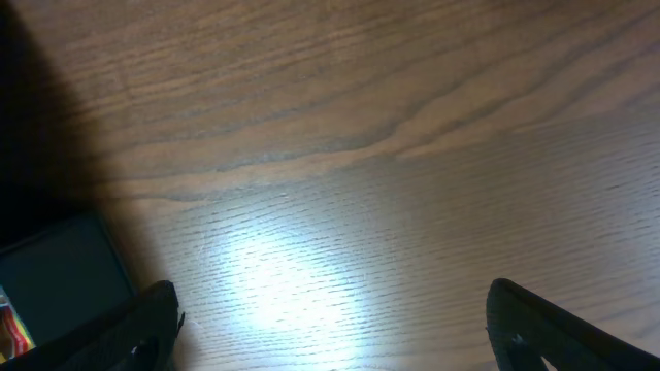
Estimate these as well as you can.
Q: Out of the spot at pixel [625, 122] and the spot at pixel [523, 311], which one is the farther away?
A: The spot at pixel [625, 122].
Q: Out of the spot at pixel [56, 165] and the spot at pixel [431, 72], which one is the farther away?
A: The spot at pixel [56, 165].
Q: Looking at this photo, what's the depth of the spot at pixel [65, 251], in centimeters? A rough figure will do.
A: 22 centimetres.
